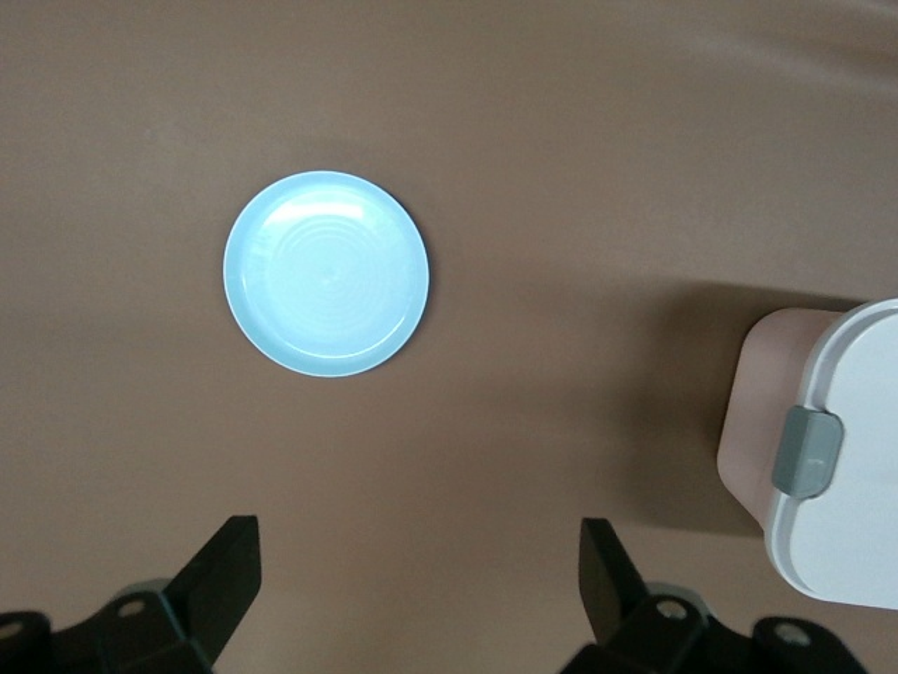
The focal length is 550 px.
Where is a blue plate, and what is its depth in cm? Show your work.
Position in the image: (326, 259)
Endpoints: (223, 273), (428, 273)
Apparent size = 428 - 223 = 205 px
Real size ≈ 18.6 cm
Distance from the camera = focal length · real size / apparent size = 550 · 18.6 / 205 = 49.9 cm
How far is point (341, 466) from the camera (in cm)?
54.5
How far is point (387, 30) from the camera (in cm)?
47.2
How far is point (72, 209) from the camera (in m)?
0.493
